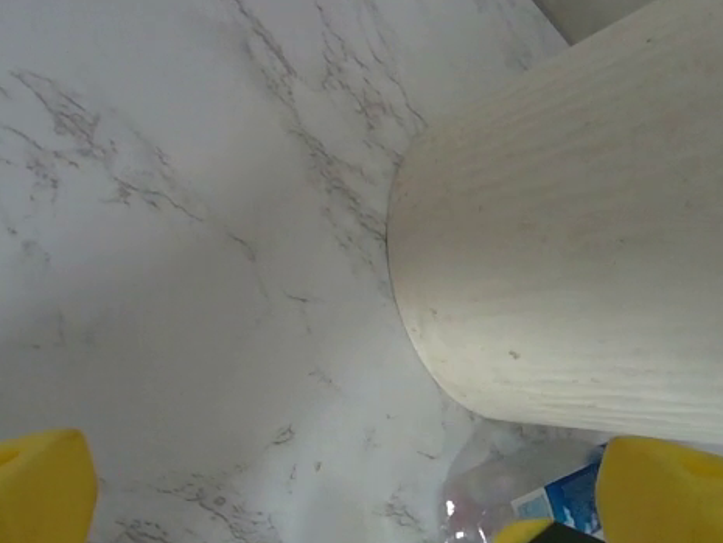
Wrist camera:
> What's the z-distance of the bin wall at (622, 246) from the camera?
That's 255 mm.
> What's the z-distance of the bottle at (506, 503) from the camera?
That's 342 mm.
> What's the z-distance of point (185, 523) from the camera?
That's 264 mm.
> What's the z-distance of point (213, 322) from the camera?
That's 289 mm.
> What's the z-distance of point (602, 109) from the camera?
That's 267 mm.
